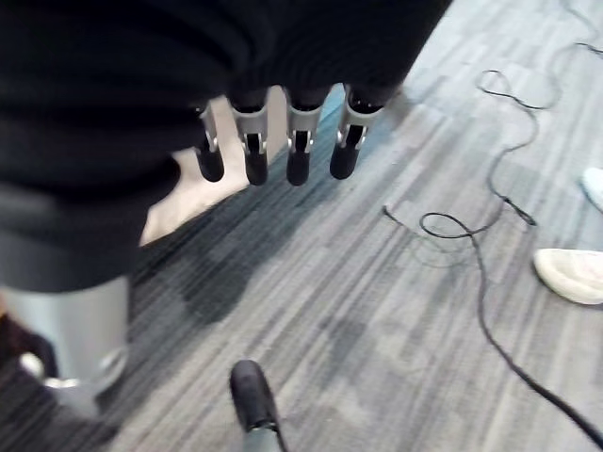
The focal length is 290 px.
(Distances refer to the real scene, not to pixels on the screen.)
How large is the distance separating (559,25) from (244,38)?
1804 mm

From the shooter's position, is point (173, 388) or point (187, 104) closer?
point (187, 104)

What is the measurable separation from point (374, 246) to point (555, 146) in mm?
674

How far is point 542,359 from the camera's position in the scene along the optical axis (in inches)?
23.46

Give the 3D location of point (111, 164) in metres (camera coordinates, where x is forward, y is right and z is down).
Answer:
(0.082, -0.050, -0.022)

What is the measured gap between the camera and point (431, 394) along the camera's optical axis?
1.861 ft

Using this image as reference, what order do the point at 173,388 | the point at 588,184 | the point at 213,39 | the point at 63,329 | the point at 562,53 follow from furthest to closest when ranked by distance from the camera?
the point at 562,53
the point at 588,184
the point at 173,388
the point at 63,329
the point at 213,39

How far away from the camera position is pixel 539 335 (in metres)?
0.620

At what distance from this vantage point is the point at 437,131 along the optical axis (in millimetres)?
893

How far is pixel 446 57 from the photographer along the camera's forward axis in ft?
3.467

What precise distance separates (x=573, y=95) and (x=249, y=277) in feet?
4.049

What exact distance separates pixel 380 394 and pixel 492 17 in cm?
152.4

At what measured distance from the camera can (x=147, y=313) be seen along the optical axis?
0.600 meters

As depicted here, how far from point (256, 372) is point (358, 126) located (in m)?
0.523

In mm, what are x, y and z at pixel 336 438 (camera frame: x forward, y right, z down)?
(532, 75, 352)

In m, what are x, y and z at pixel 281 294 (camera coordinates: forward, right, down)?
(0.643, -0.030, 0.112)

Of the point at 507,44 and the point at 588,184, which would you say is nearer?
the point at 588,184

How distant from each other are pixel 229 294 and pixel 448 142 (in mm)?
758

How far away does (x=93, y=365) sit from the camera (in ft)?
0.724

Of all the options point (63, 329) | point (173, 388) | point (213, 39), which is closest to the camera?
point (213, 39)

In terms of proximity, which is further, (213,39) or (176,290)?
(176,290)

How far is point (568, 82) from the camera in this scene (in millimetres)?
1018

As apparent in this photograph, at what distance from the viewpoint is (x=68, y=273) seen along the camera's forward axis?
0.474 ft
